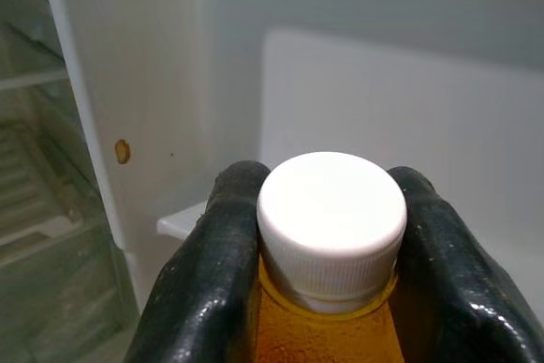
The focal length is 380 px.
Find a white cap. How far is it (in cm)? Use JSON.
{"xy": [332, 213], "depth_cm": 6.8}
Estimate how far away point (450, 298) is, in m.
0.058
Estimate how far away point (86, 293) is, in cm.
48.5
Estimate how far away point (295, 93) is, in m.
0.208
